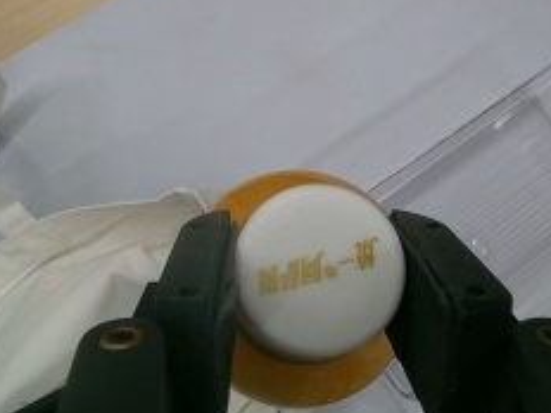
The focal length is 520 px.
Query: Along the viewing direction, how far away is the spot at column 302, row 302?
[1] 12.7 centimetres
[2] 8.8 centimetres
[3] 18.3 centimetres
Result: 2
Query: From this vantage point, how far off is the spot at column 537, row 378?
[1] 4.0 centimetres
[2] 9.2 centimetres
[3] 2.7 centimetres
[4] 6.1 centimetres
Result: 4
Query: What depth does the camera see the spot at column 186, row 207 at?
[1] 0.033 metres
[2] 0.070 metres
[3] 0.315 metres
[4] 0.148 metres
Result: 3
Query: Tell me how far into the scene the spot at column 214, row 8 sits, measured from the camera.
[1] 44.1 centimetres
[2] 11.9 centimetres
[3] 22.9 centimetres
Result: 1
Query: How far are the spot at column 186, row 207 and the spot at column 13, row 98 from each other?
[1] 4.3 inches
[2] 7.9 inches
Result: 2
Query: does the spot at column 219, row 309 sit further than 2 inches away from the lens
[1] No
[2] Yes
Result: 2
